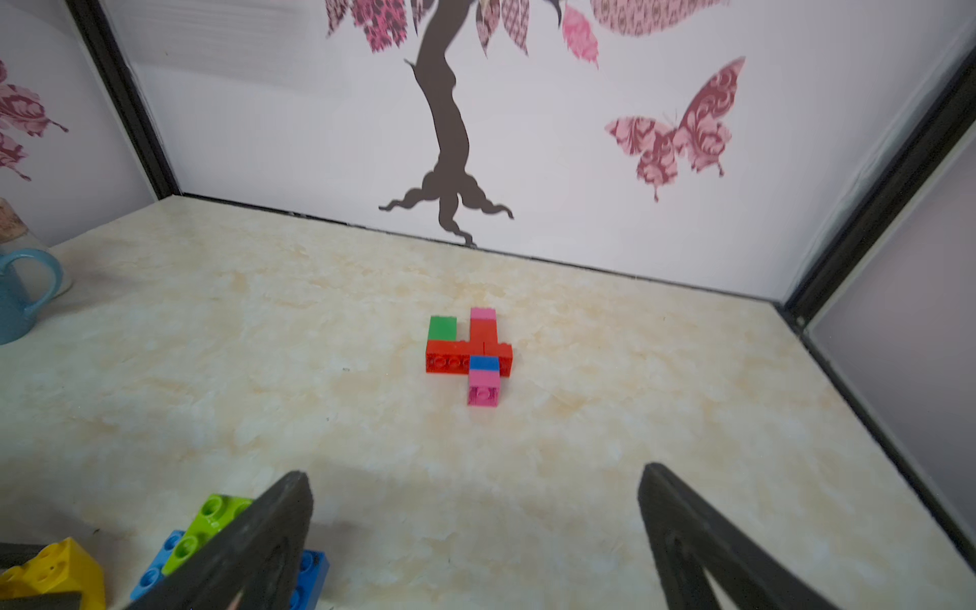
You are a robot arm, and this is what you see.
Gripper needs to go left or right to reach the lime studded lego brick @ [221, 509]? left
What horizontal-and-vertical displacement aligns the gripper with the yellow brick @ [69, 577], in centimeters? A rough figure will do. left: 24 cm, then down: 15 cm
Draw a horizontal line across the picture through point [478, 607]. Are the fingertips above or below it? above
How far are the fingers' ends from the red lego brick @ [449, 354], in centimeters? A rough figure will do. around 28 cm
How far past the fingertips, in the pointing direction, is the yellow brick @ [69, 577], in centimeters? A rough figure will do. around 5 cm
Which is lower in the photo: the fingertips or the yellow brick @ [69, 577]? the yellow brick @ [69, 577]
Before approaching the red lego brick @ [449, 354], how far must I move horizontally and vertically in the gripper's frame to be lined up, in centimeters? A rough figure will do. left: 3 cm, then down: 13 cm
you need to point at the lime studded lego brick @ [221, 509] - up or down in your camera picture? down
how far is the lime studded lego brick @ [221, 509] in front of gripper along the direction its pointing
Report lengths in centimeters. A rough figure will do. around 4 cm
